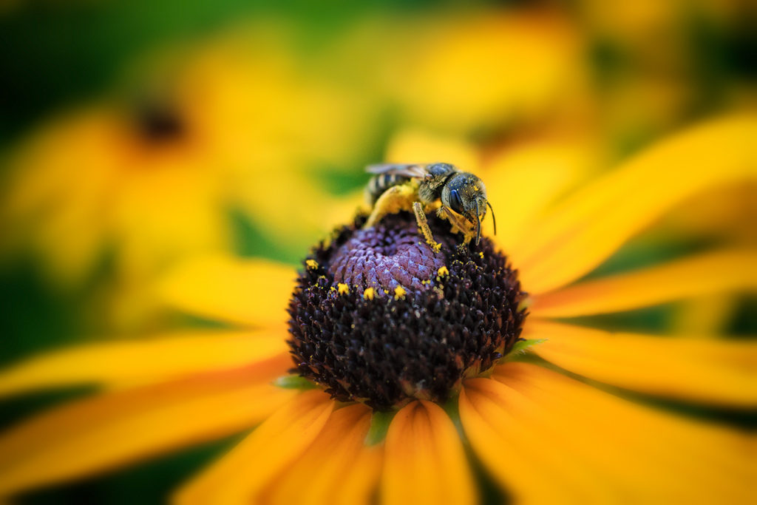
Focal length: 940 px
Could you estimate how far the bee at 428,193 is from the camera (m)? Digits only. 0.066
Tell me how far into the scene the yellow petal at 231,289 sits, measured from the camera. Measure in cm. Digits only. 7.6
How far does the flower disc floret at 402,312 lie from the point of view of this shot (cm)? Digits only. 5.9
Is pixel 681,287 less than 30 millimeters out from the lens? No
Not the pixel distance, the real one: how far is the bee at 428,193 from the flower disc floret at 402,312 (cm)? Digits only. 1.0
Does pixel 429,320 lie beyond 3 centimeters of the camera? Yes
